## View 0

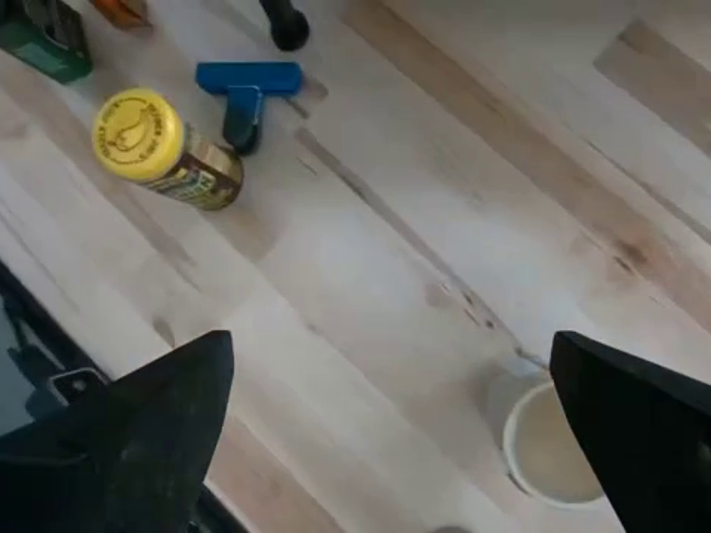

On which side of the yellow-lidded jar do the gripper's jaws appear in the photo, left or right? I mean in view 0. Right.
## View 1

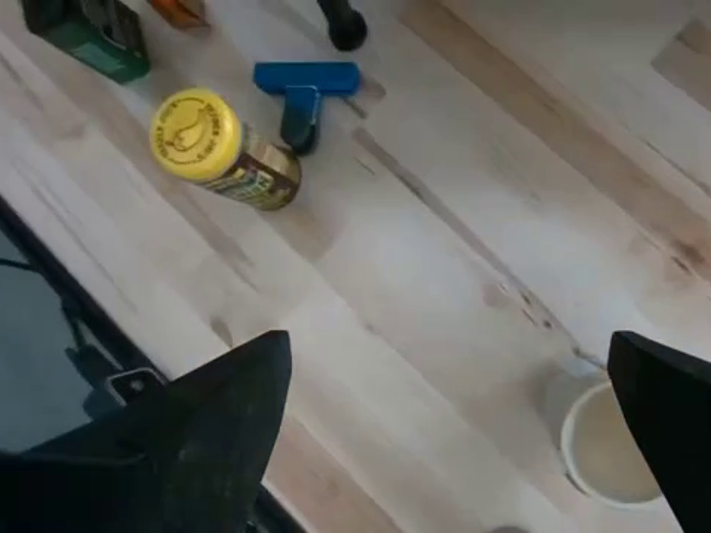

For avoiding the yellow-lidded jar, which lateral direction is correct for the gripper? Right.
